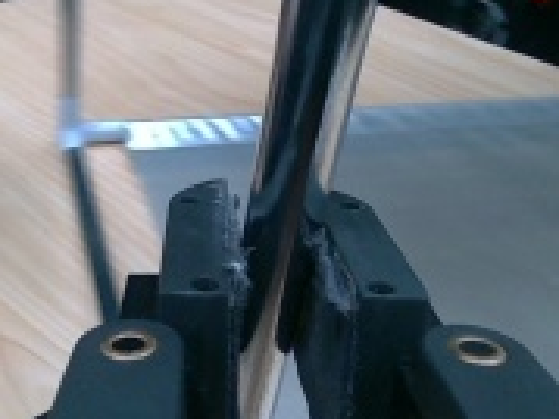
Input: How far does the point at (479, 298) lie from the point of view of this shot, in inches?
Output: roughly 11.5 inches
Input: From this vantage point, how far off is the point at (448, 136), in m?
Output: roughly 0.412 meters
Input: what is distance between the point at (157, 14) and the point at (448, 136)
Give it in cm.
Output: roughly 25.2 centimeters
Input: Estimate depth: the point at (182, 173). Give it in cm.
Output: roughly 34.1 centimeters
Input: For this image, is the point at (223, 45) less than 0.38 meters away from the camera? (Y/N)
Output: N
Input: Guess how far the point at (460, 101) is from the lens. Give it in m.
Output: roughly 0.458 meters
